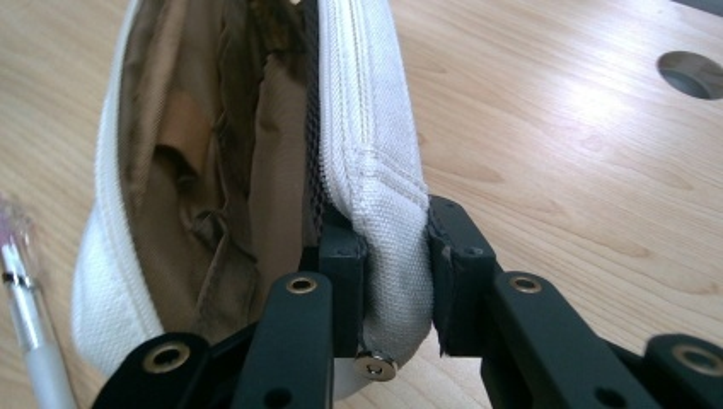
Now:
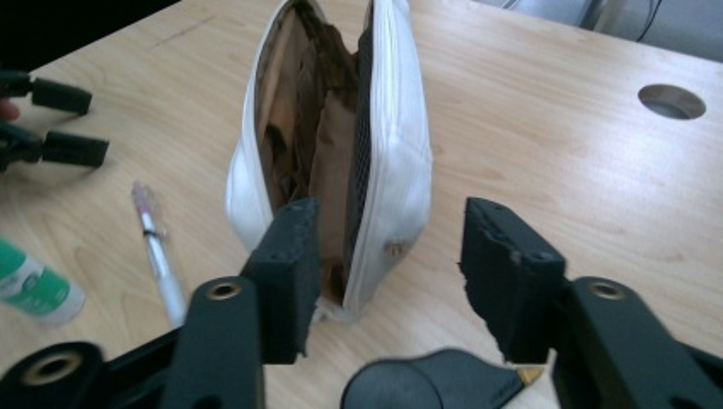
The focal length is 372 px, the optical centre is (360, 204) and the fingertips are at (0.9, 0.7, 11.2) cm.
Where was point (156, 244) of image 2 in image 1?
[23, 295]
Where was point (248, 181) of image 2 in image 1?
[110, 281]
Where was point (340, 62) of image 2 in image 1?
[281, 15]
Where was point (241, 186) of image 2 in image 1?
[98, 293]
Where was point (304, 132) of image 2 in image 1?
[235, 124]
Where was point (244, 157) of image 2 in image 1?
[101, 234]
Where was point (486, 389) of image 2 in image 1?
out of view
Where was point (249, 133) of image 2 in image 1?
[110, 189]
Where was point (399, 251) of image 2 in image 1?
[380, 368]
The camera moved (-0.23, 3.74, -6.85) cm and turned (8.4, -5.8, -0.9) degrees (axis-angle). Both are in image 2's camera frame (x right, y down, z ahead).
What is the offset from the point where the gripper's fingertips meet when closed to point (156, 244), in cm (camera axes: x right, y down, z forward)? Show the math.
Match in image 1: (23, 295)
Lens distortion: small
Without the rotation = (23, 295) rotated by (-8.4, 5.8, 0.9) degrees = (72, 340)
Disparity in y = 340 - 244 = 96 px
Pixels from centre = 340 - 204 = 136 px
Depth = (focal length · move down - pixels from centre · move ahead) / disparity = (372 · 3.74 - 136 · (-6.85)) / 96 = (1391.28 - (-931.6)) / 96 = 2322.88 / 96 = 24.2 cm
Right of the camera ≈ -13.4 cm
Down from the camera ≈ 2.7 cm
Offset = (right, down, depth) - fingertips = (-13.4, 2.7, 24.2) - (0.9, 0.7, 11.2) = (-14.3, 2.0, 13.0) cm
Between the fingers? no
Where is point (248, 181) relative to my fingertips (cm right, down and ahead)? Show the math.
Match in image 1: (110, 281)
Lens distortion: small
Without the rotation = (110, 281) rotated by (-8.4, 5.8, 0.9) degrees = (151, 330)
Disparity in y = 330 - 181 = 149 px
Pixels from centre = 330 - 204 = 126 px
Depth = (focal length · move down - pixels from centre · move ahead) / disparity = (372 · 3.74 - 126 · (-6.85)) / 149 = (1391.28 - (-863.1)) / 149 = 2254.38 / 149 = 15.1 cm
Right of the camera = (x - centre x) · depth / focal length = (248 - 360) · 15.1 / 372 = -4.5 cm
Down from the camera = (y - centre y) · depth / focal length = (181 - 204) · 15.1 / 372 = -0.9 cm
Offset = (right, down, depth) - fingertips = (-4.5, -0.9, 15.1) - (0.9, 0.7, 11.2) = (-5.4, -1.6, 3.9) cm
Between the fingers? no
